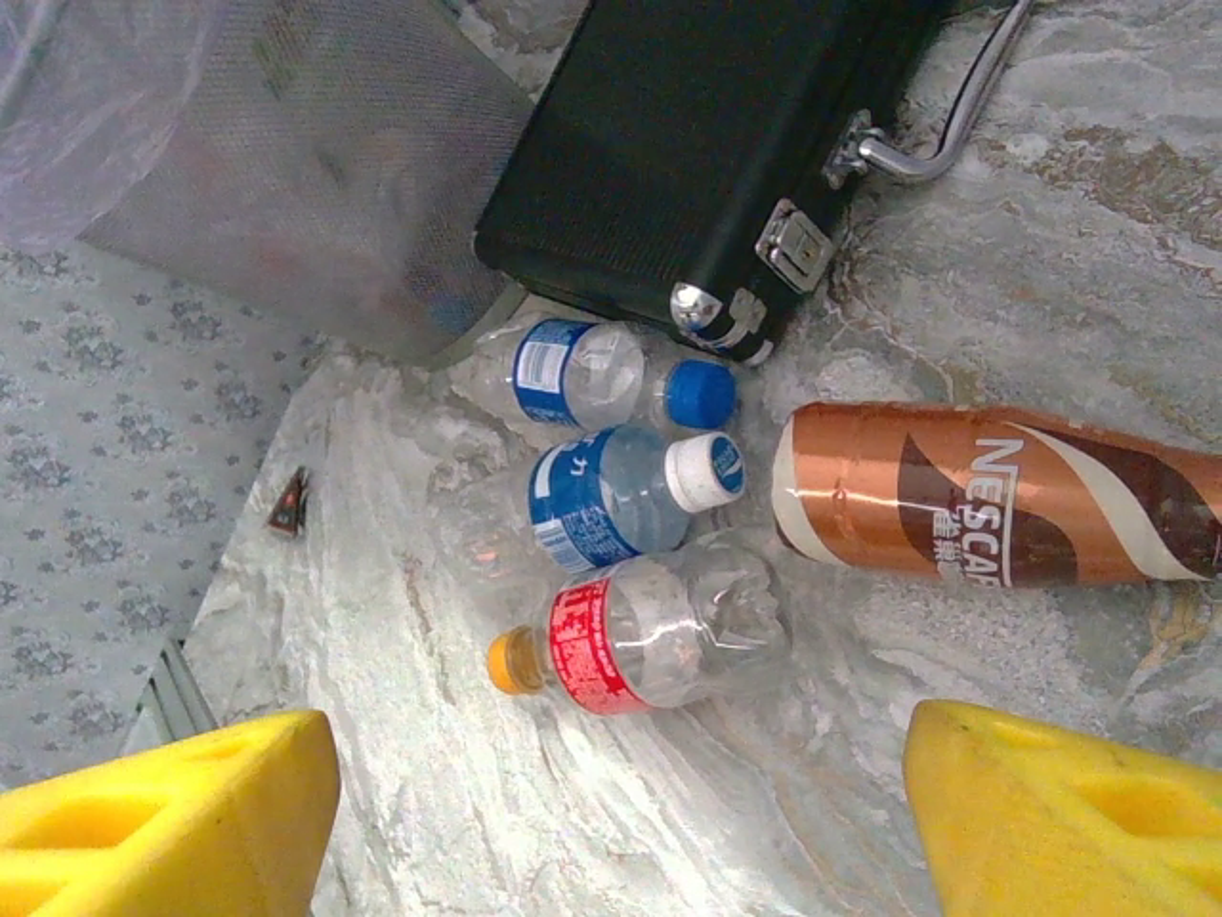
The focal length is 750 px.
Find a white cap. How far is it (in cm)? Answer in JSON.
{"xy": [703, 472], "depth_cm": 30.0}
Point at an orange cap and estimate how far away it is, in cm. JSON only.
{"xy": [514, 661], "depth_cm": 34.2}
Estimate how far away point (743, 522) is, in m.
0.334
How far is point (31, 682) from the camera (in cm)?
69.4
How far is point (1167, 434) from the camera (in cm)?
23.4
